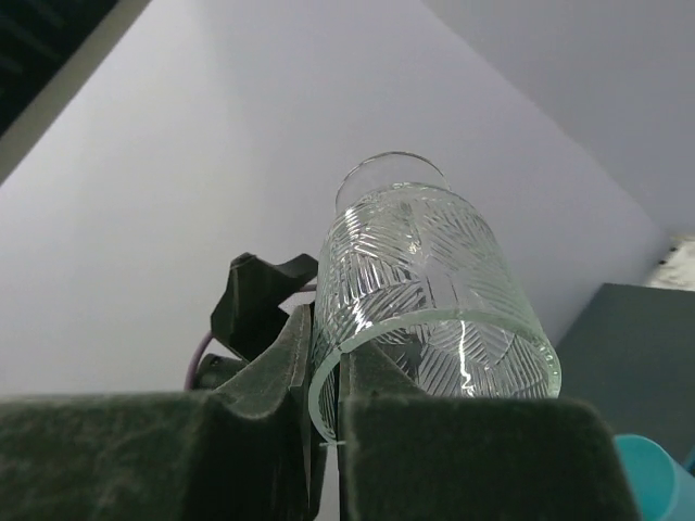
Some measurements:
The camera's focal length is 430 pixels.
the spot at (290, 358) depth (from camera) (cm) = 9.8
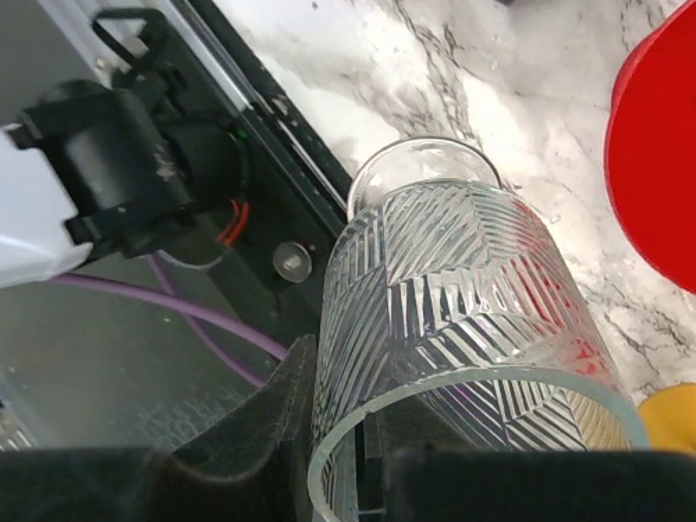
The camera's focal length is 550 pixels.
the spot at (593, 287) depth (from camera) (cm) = 31.1
